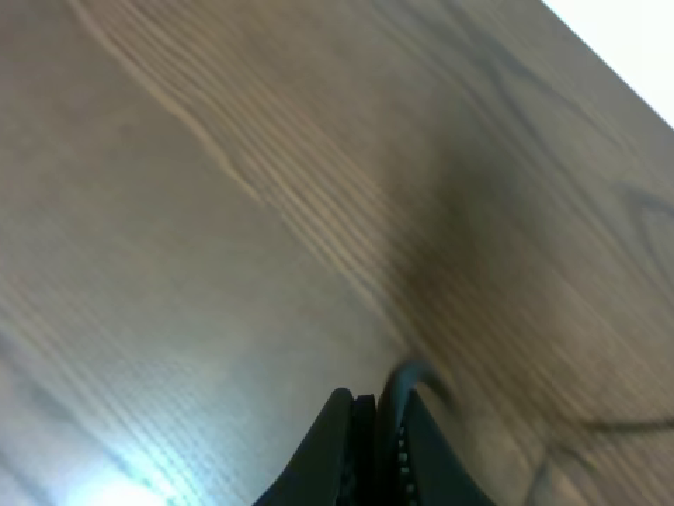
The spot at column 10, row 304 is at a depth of 12.9 inches.
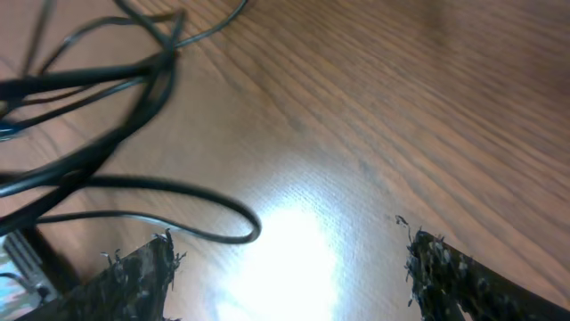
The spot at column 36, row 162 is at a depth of 18.5 inches.
